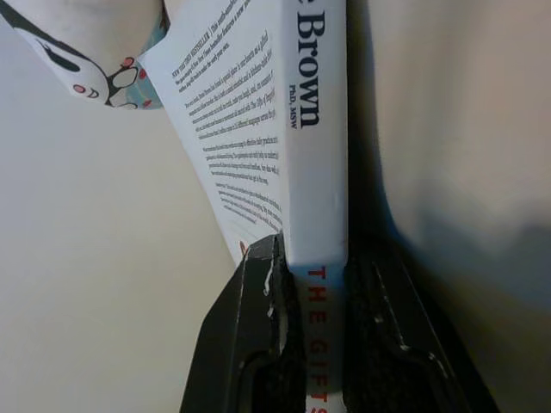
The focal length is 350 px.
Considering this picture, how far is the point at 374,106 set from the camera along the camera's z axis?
7.1cm

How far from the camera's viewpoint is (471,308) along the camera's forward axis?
6.7 cm

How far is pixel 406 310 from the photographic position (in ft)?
0.20

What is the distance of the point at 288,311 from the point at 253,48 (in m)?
0.06

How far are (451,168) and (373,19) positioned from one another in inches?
1.24

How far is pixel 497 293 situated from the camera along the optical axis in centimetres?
6.2

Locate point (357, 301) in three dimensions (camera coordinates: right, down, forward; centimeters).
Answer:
(1.5, 1.7, 6.5)

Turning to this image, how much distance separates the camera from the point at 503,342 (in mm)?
64

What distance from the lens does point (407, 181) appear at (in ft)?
0.23

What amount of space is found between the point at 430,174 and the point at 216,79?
0.08 metres

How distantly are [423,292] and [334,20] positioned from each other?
0.176 feet

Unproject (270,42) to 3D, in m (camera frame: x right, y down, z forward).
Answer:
(-0.001, -0.035, 0.072)

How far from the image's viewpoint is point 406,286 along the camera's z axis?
6.6 cm

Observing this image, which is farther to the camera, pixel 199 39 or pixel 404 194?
pixel 199 39

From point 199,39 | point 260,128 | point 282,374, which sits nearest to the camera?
point 282,374

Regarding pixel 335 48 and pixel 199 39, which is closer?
pixel 335 48

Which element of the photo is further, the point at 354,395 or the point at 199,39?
the point at 199,39

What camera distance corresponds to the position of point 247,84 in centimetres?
9.4

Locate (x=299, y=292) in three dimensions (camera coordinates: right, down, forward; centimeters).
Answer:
(0.5, 1.7, 7.3)

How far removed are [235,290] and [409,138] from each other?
0.04 metres

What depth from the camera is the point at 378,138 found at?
73 millimetres

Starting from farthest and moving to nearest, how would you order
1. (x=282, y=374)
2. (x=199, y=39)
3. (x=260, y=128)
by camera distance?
(x=199, y=39) > (x=260, y=128) > (x=282, y=374)

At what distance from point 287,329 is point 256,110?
0.190 feet
